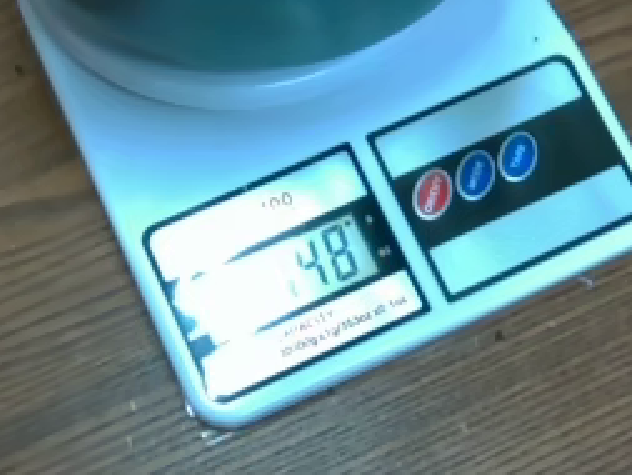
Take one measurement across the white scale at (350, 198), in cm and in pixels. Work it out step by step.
Actual size ~ 14.9 cm
Edges: (106, 202), (552, 11)
Size in the image = sqrt((552 - 106)**2 + (202 - 11)**2) = 485 px
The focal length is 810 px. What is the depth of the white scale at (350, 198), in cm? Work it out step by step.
Depth = focal length * actual size / size in the image = 810 * 14.9 / 485 = 24.9 cm
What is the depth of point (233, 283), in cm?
23.4
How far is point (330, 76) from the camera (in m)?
0.232
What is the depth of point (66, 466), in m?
0.238
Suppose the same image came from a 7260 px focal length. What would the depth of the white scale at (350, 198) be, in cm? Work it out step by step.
Depth = focal length * actual size / size in the image = 7260 * 14.9 / 485 = 223.0 cm
